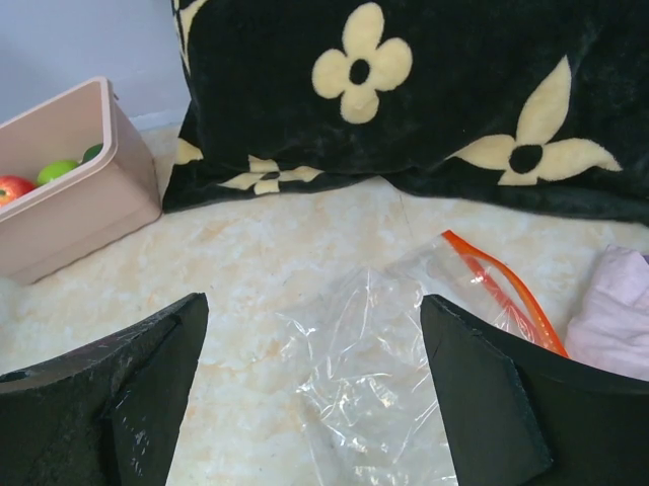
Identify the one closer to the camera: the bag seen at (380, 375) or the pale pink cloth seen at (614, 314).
the pale pink cloth
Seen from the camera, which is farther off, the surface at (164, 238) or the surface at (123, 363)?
the surface at (164, 238)
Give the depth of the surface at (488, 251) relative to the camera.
~0.434 m
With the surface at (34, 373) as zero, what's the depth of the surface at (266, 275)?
~0.419 m
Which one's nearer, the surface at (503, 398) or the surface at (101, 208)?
the surface at (503, 398)
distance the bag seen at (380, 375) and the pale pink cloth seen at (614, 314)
~0.211 m
